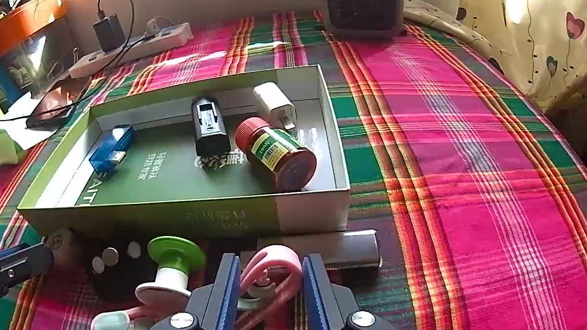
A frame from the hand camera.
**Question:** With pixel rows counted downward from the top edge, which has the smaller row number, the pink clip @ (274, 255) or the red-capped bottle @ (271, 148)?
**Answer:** The red-capped bottle

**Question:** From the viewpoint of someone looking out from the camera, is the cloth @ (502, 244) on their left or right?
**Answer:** Right

